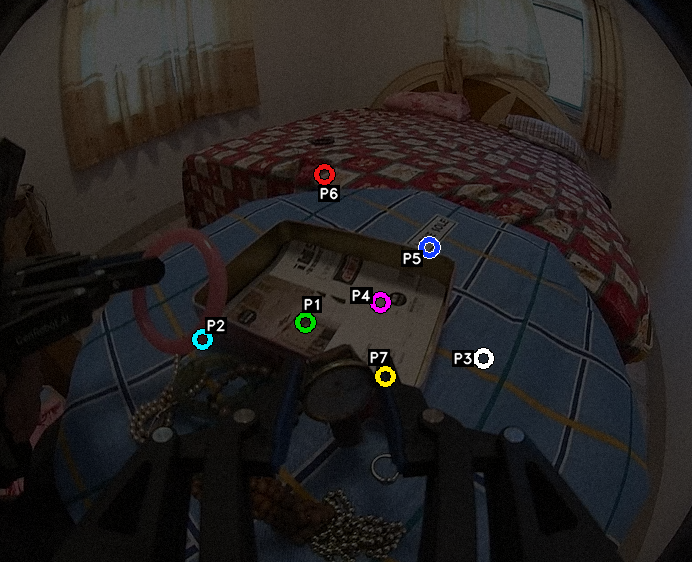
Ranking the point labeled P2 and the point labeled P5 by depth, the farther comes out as the point labeled P5.
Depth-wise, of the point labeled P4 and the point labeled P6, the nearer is the point labeled P4.
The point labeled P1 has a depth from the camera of 25.1 cm.
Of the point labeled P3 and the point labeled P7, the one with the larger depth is the point labeled P3.
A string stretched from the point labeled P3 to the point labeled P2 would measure 21.4 cm.
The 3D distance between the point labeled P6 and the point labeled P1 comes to 43.5 cm.
